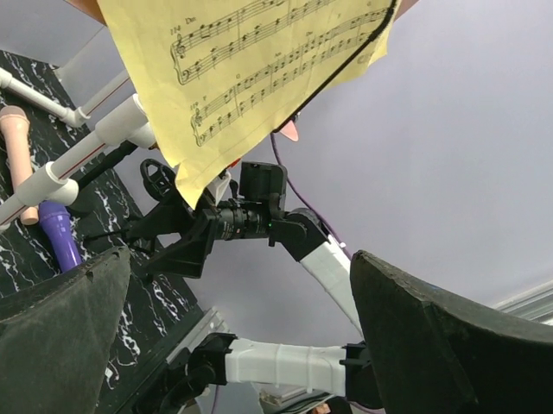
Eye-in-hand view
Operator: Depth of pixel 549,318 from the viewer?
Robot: 78.2 cm
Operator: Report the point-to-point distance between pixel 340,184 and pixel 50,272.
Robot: 57.9 cm
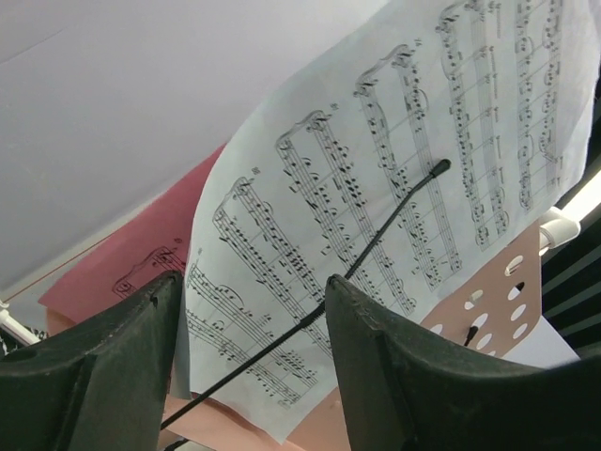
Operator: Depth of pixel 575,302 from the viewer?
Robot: 312.7 cm
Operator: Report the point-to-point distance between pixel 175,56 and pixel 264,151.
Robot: 49.9 cm
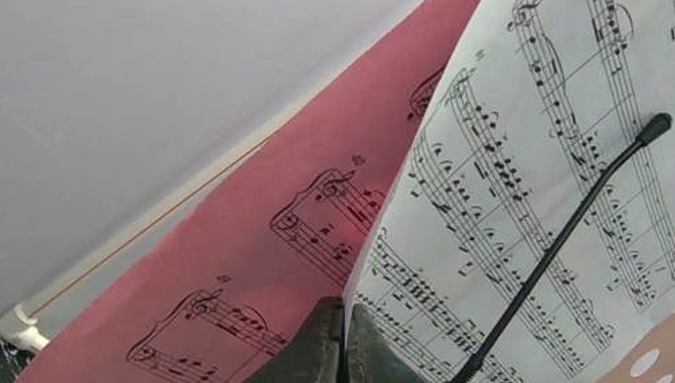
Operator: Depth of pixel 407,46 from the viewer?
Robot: 14.6 cm
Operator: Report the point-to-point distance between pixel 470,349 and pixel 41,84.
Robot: 50.8 cm
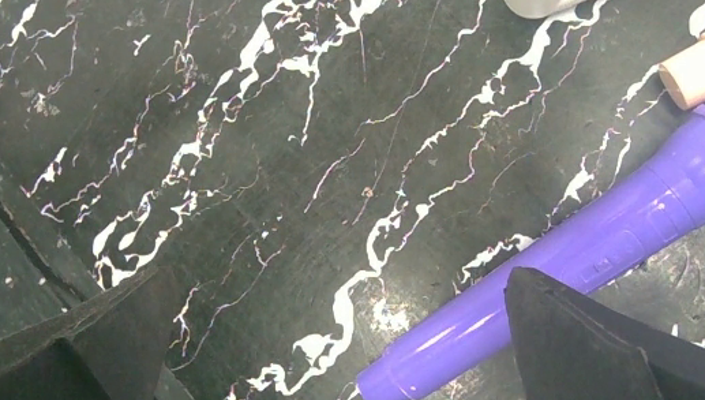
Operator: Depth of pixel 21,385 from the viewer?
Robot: 7.9 cm
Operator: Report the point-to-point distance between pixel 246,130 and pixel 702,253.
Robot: 25.0 cm
